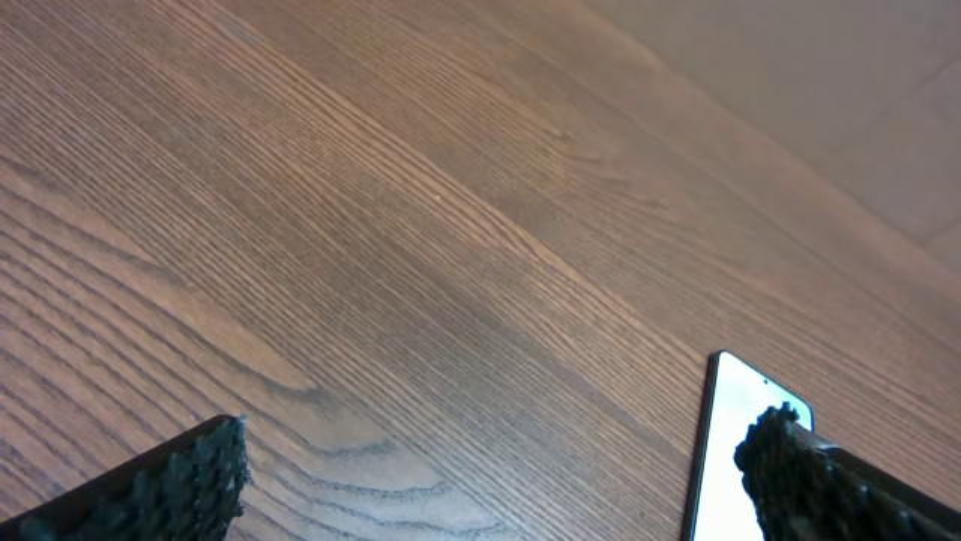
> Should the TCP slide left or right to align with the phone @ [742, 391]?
Looks like right.
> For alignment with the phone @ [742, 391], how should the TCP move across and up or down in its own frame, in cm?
You'd move 16.6 cm to the right and 13.1 cm down.
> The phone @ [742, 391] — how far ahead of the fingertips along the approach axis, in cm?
Something like 17.2 cm.
